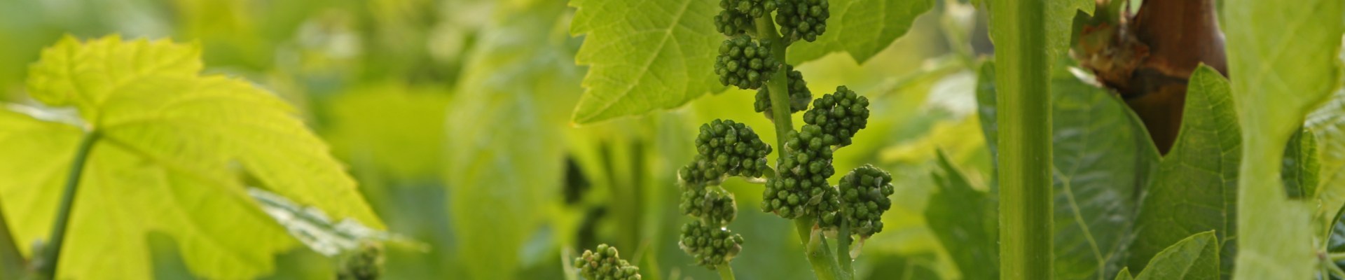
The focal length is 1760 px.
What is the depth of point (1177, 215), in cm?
36.0
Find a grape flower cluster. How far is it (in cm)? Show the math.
Location: (713, 198)
Opposite edges: (700, 264), (733, 122)
Span in the image = sqrt((733 - 700)^2 + (264 - 122)^2) = 146 px
Physical span: about 2.7 cm
Distance from the camera = focal length * physical span / span in the image = 1760 * 2.7 / 146 = 32.5 cm
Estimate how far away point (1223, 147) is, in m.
0.347
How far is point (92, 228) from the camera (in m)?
0.482
